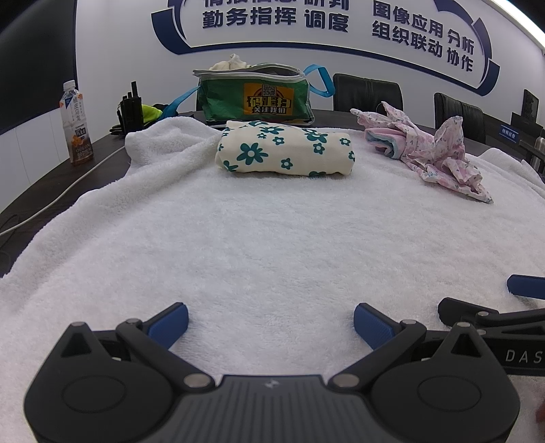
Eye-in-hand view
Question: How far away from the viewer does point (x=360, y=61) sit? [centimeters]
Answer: 185.8 cm.

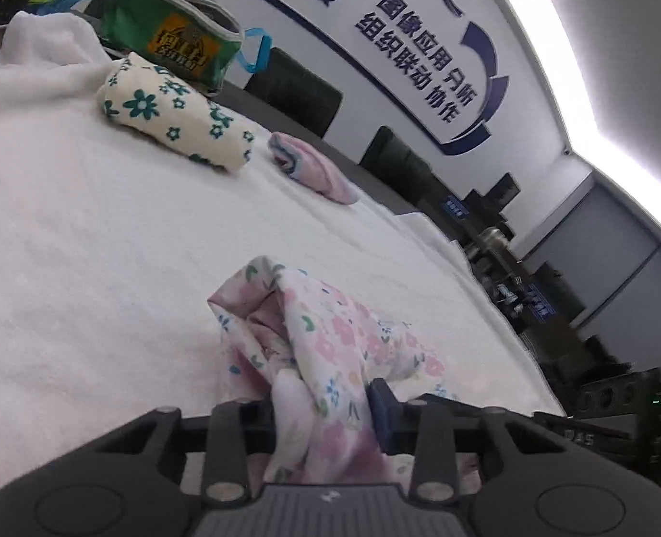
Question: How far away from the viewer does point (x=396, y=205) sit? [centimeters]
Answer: 107.2 cm.

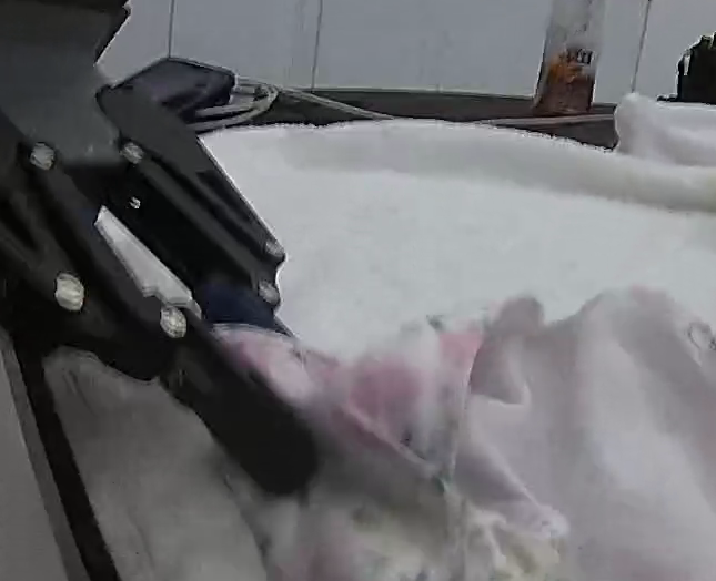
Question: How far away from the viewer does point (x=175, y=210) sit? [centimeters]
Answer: 23.7 cm.

